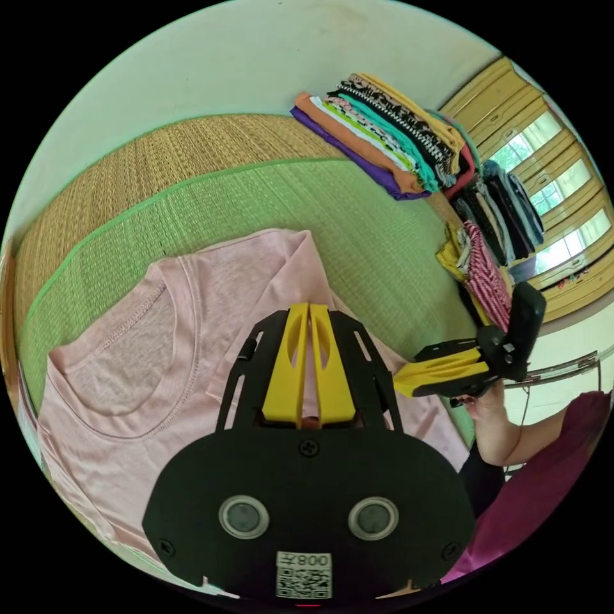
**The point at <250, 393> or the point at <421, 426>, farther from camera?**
The point at <421, 426>.

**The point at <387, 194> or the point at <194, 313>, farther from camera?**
The point at <387, 194>.

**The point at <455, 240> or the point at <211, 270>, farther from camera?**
The point at <455, 240>.

